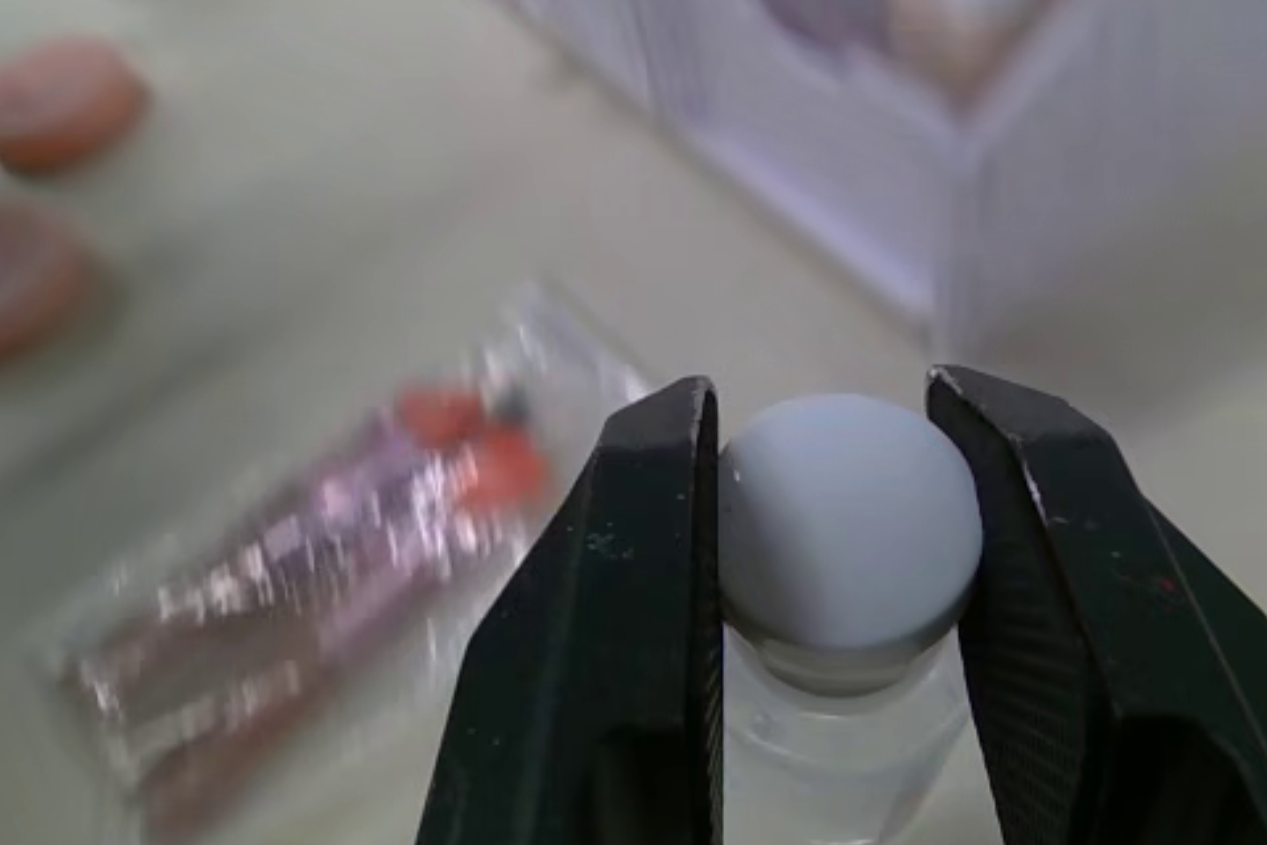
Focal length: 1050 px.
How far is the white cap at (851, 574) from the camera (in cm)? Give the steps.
Physical size ≈ 2.3 cm
Endpoints: (851, 397), (851, 690)
Size in pixels = 690 - 397 = 293 px
Depth = focal length × physical size / size in pixels = 1050 × 2.3 / 293 = 8.2 cm
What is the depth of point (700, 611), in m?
0.07
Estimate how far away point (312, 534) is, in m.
0.25
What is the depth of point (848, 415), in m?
0.09
